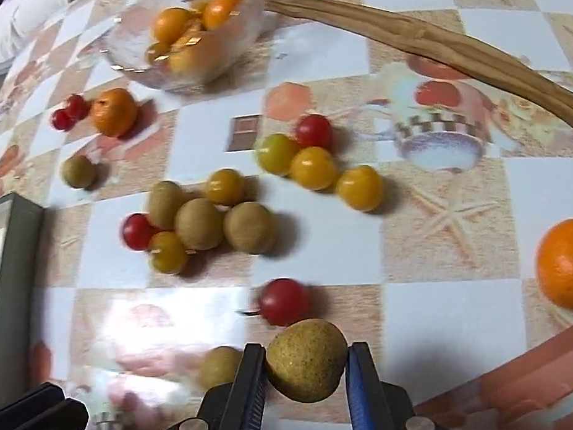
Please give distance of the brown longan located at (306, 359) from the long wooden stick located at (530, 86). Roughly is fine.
It comes to 18 centimeters.
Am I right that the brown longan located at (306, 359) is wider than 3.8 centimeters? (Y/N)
N
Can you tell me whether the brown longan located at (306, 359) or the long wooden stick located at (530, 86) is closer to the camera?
the brown longan
